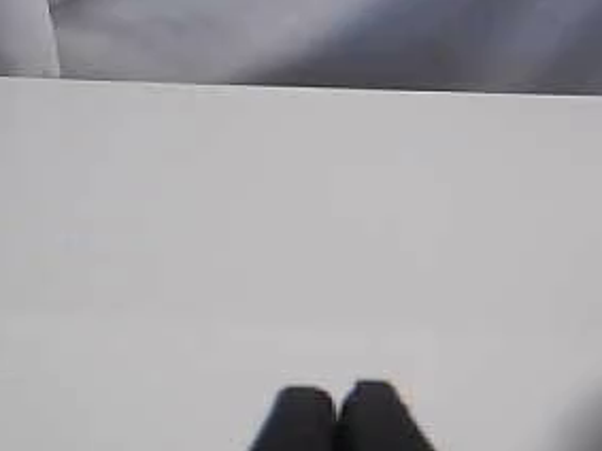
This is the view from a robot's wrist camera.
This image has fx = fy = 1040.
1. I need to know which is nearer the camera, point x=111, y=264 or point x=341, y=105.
point x=111, y=264
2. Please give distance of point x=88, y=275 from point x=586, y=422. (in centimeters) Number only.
23.3
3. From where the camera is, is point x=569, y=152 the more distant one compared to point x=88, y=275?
Yes.
